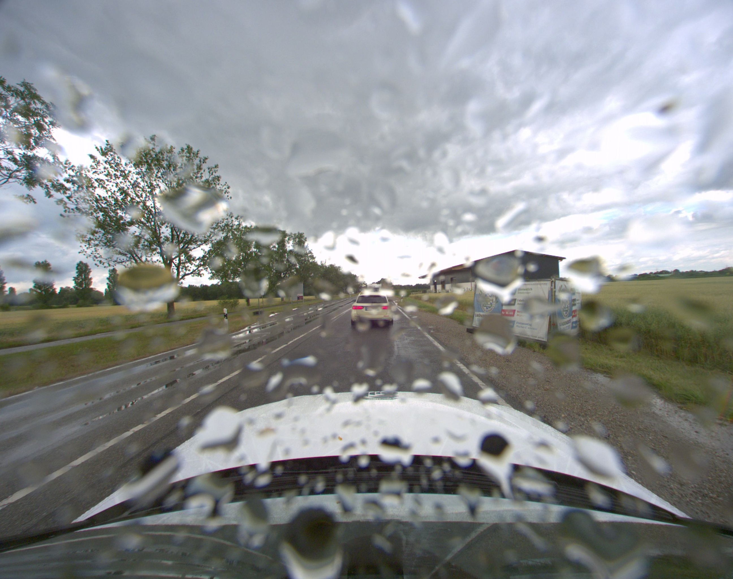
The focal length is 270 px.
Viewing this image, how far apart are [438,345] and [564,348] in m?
2.99

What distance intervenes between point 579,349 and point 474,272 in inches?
2604

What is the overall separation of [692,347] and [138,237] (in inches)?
1011

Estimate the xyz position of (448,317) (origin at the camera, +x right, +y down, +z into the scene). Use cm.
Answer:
(442, 170, 1571)

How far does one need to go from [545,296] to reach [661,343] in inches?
101

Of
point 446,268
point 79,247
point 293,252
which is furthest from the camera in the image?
point 446,268

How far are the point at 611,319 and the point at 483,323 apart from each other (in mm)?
3612

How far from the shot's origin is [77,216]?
57.6ft

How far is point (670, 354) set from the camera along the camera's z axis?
6.32 meters

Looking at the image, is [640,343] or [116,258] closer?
[640,343]

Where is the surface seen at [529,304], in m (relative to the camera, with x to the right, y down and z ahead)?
(4.72, 0.49, 8.19)

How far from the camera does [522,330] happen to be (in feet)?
27.5

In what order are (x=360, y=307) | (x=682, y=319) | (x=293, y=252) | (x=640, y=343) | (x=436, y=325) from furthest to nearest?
1. (x=293, y=252)
2. (x=436, y=325)
3. (x=360, y=307)
4. (x=640, y=343)
5. (x=682, y=319)

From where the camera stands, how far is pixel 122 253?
1971cm

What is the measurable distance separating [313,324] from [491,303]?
7838 mm

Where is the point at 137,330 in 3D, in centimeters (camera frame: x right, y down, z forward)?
(-1299, 232, 1522)

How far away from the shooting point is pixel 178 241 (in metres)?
24.2

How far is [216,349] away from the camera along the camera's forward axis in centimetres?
792

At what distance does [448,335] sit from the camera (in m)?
9.58

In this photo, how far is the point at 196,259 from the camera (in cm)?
2180

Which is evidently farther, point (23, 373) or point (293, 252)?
point (293, 252)

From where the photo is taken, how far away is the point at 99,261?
19.7m

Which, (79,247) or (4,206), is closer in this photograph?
(4,206)
